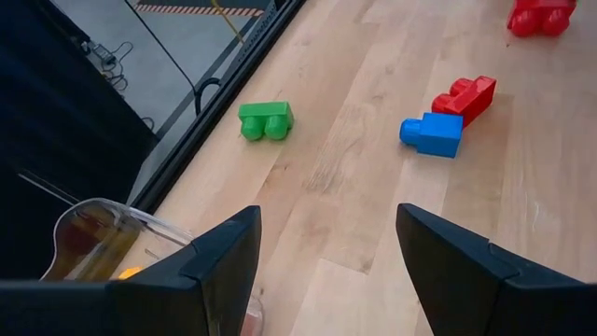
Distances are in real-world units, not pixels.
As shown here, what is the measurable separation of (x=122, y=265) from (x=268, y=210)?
0.17 m

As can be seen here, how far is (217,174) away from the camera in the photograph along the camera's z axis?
37.6cm

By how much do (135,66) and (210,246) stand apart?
273.4cm

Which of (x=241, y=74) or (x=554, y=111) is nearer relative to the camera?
(x=554, y=111)

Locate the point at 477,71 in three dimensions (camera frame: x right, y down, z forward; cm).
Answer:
(22.3, -12.6, 37.9)

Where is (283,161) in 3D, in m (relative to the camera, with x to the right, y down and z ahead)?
(-0.022, -0.012, 0.366)

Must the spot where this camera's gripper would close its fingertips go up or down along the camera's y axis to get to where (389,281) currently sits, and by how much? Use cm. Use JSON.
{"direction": "down", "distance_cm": 7.8}

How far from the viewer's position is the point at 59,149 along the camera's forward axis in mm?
1183

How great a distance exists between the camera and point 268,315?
0.27 meters

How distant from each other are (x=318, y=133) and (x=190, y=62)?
214.4cm

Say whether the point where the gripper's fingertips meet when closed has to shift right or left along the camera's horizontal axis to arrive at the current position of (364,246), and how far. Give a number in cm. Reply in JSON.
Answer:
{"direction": "right", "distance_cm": 5.0}

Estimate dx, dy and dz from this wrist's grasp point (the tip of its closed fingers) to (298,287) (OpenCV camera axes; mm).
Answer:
(-12, 88, 170)

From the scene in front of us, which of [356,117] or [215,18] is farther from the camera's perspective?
[215,18]

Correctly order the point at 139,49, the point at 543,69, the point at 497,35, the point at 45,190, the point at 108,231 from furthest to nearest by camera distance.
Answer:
1. the point at 139,49
2. the point at 45,190
3. the point at 497,35
4. the point at 543,69
5. the point at 108,231

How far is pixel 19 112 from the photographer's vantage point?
3.462ft

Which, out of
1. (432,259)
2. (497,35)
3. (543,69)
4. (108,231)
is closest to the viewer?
(432,259)

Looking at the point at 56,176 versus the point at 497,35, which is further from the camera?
the point at 56,176

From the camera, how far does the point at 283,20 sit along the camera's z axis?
1.703 feet

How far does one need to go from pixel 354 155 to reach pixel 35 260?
54.67 inches

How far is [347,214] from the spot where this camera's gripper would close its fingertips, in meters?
0.20

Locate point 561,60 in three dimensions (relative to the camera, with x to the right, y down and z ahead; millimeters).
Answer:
(314, -134, 361)

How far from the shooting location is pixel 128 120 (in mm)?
1532

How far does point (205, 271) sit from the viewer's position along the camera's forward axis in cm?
6.3

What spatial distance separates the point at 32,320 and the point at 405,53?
467mm

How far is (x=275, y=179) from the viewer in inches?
13.89

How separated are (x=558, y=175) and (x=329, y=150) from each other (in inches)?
8.87

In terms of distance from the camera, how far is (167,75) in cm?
217.6
